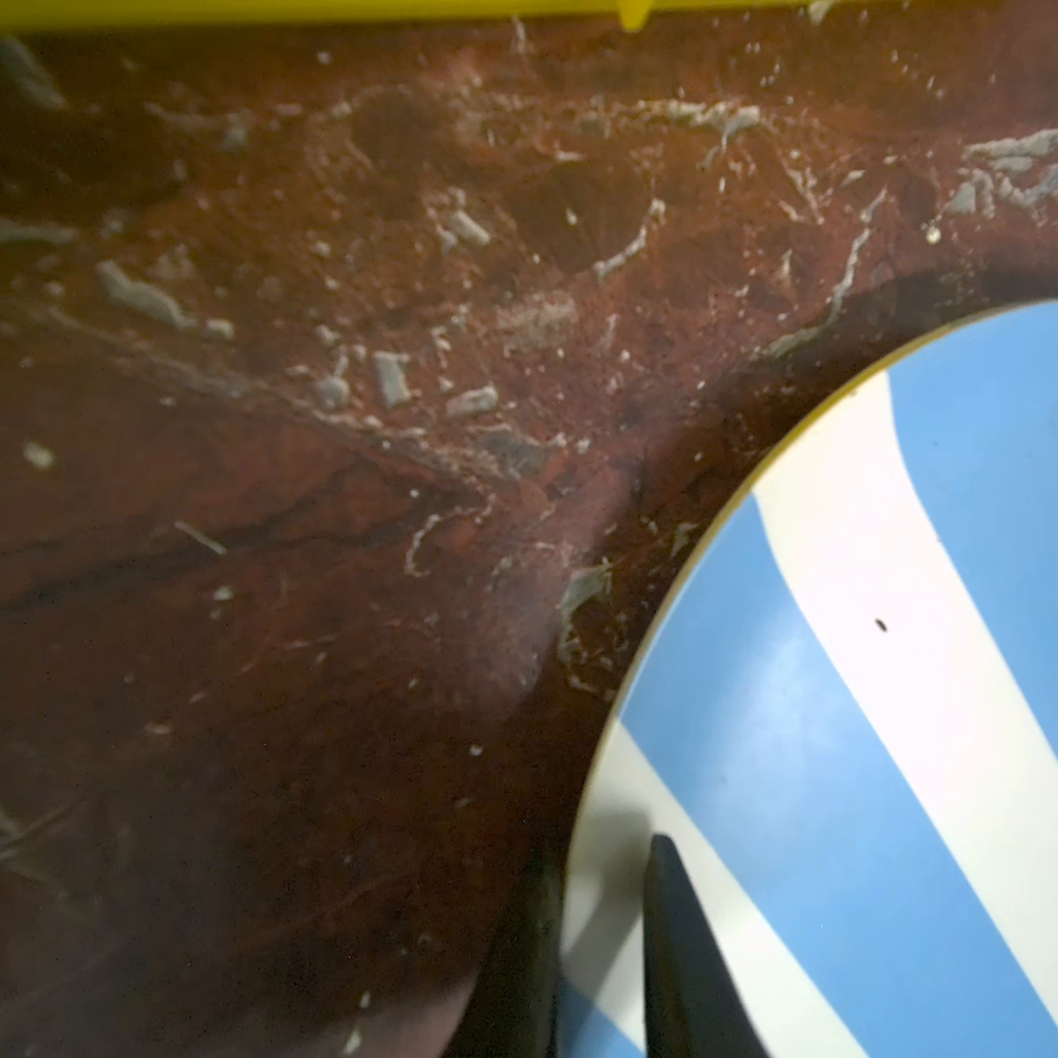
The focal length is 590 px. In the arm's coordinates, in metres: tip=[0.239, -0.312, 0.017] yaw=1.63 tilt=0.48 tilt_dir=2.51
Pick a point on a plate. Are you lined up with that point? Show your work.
Plate: pixel (1021, 666)
Where the gripper would land: (595, 870)
Gap right in the image: about 0.087 m
Gap up in the image: about 0.022 m
Image right, in the arm's axes = (cos(yaw), sin(yaw)) = (cos(1.63), sin(1.63)) = (-0.059, 0.998)
Image up, in the arm's axes = (-sin(yaw), cos(yaw)) = (-0.998, -0.059)
Move = gap right * image right + gap up * image up = 0.087 * (-0.059, 0.998) + 0.022 * (-0.998, -0.059) = (-0.027, 0.086) m
Target = tip + move = (0.239, -0.312) + (-0.027, 0.086) = (0.212, -0.226) m
Length of the move = sqrt((-0.027)^2 + 0.086^2) = 0.090 m
Lined up (within 0.02 m)? 0.090 >= 0.02, so no
